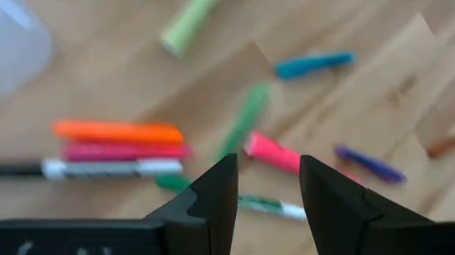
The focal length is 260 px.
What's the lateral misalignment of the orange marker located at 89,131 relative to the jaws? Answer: Left by 125 millimeters.
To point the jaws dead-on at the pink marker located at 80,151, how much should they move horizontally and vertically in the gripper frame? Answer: Left by 130 millimeters; down by 26 millimeters.
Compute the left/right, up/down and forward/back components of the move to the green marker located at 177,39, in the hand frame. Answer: Left by 66 millimeters; up by 48 millimeters; forward by 113 millimeters.
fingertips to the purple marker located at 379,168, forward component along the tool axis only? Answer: 135 millimeters.
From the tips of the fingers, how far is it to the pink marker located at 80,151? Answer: 149 millimeters.
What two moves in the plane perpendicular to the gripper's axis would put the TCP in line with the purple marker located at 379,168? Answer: Right by 120 millimeters; down by 77 millimeters.
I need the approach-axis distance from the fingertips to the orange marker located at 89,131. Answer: 75 millimeters.
